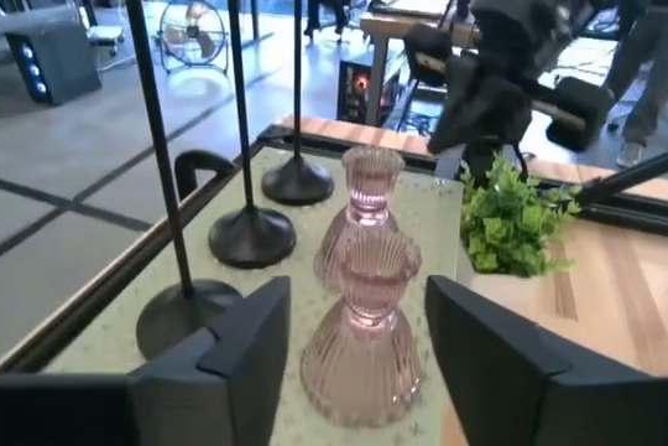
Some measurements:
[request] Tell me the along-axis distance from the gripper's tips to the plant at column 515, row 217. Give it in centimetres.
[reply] 25.9 centimetres.
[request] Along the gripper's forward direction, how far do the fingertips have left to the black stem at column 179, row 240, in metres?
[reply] 0.107 metres.
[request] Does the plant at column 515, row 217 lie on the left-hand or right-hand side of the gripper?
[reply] Right.
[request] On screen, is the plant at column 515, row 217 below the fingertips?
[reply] No.
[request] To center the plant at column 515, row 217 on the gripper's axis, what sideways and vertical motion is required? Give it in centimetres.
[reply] Right 16.8 centimetres and down 6.3 centimetres.
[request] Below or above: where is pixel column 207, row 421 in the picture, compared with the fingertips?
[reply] Below.
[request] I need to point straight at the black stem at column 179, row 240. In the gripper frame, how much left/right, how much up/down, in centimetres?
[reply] Left 9.0 centimetres and down 2.7 centimetres.
